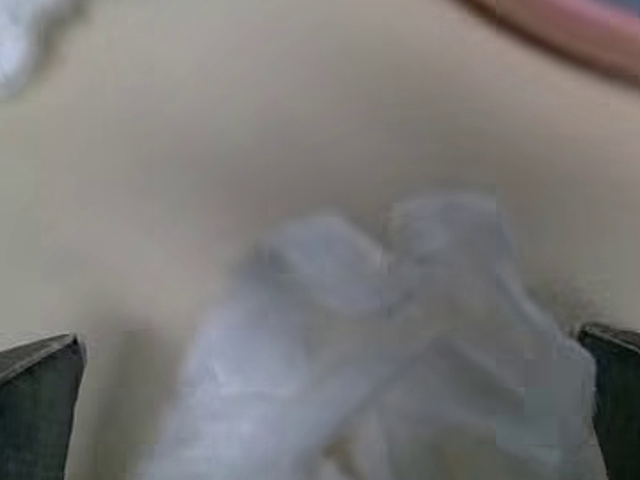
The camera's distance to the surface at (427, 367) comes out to 83 mm.
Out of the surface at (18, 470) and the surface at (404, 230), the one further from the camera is the surface at (404, 230).
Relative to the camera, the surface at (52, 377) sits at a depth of 81 mm.
